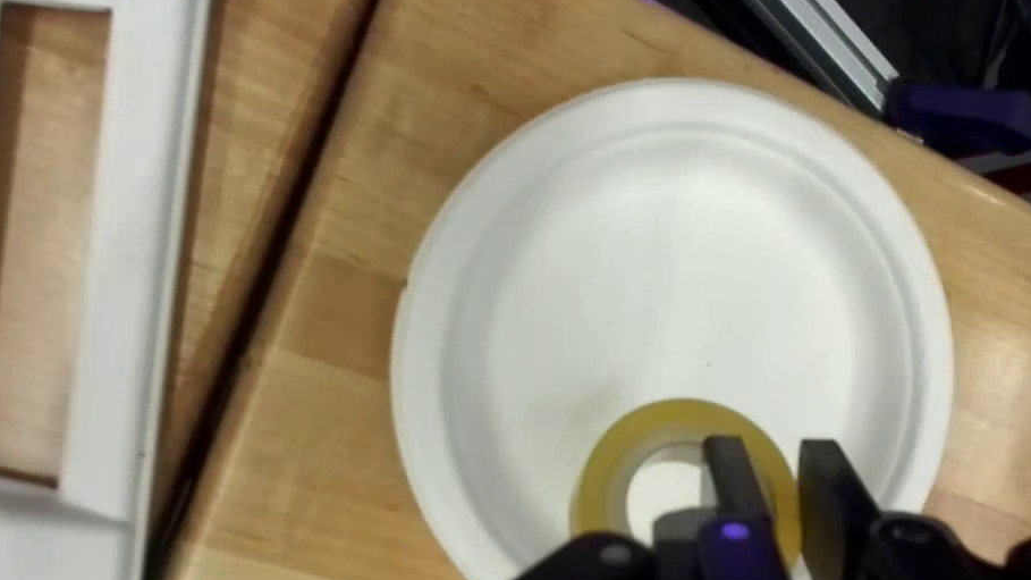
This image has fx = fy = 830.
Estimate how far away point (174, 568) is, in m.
0.21
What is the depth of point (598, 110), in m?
0.20
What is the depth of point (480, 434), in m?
0.21
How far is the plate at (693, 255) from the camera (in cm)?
22.5
